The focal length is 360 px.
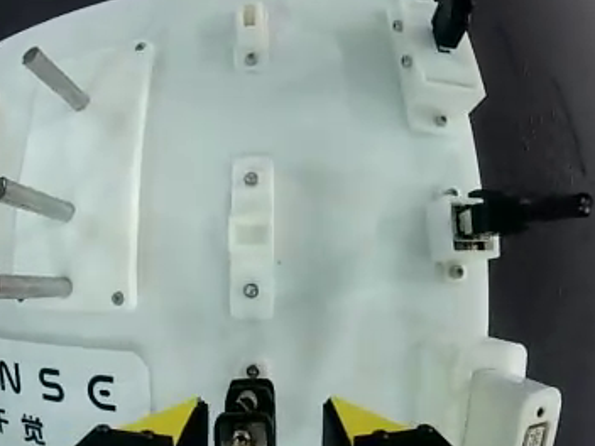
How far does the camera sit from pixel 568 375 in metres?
0.13

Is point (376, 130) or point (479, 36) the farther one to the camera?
point (479, 36)

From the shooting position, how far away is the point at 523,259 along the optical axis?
140 millimetres

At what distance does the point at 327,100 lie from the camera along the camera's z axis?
14.1 cm

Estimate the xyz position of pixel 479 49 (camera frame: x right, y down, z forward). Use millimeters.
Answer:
(97, -97, 159)

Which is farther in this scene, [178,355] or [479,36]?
[479,36]

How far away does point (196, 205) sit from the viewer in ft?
0.43

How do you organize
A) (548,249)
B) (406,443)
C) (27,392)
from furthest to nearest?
(548,249) > (27,392) > (406,443)

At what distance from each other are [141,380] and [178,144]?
94 millimetres

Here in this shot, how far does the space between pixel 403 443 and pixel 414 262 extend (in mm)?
73

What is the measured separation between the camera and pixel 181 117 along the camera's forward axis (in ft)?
0.45

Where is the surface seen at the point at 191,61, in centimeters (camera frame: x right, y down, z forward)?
(-4.5, -7.3, 14.3)

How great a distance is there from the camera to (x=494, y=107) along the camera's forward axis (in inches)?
6.01

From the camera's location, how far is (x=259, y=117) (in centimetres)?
13.9

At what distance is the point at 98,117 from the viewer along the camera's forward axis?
0.13 meters

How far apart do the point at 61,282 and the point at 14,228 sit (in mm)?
46

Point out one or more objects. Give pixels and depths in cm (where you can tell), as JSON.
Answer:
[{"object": "small black connector", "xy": [452, 9], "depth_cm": 10.4}, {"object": "black cable plug", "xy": [511, 210]}, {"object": "low white block", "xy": [251, 233], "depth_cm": 12.6}]

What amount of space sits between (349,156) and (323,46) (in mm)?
55
